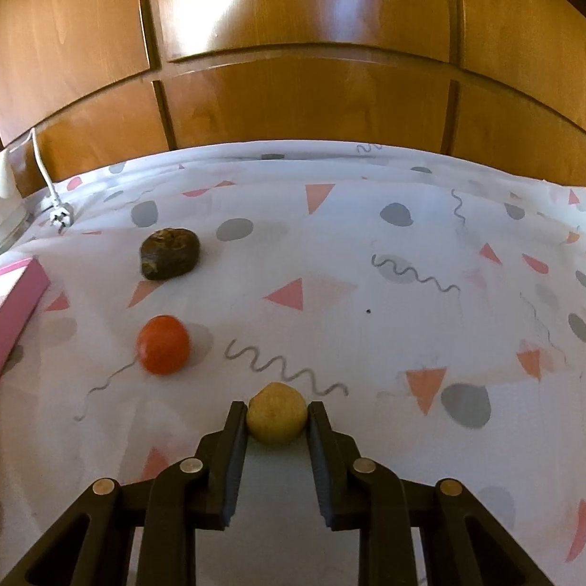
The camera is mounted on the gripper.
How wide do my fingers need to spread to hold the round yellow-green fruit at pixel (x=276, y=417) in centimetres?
About 2.5 cm

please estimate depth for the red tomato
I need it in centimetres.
About 13.6 cm

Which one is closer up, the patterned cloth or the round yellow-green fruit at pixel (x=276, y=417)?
The round yellow-green fruit

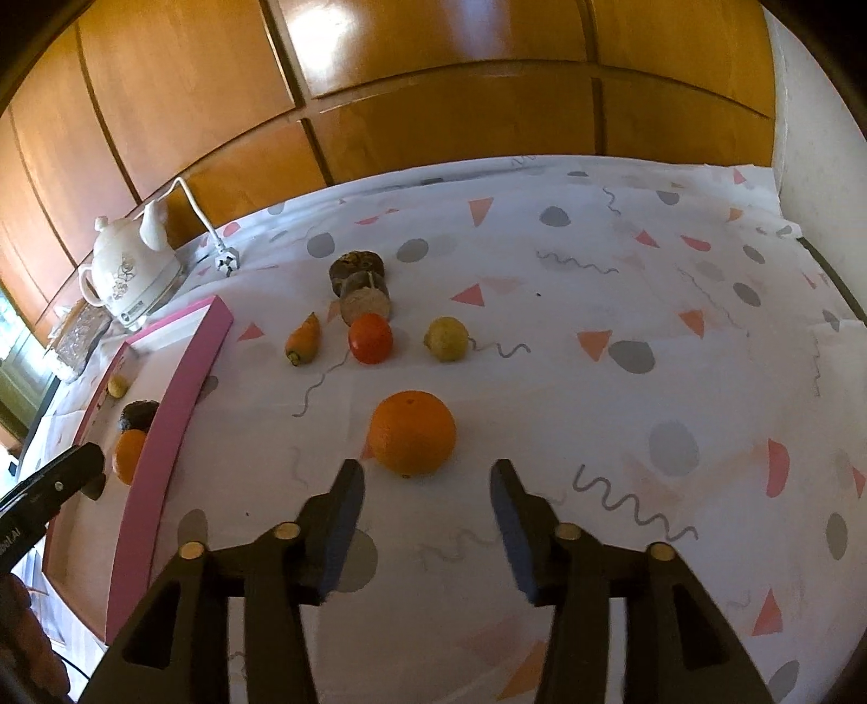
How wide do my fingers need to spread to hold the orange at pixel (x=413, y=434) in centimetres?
About 3.8 cm

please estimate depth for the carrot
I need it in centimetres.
About 20.9 cm

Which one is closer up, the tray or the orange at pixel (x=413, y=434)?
The orange

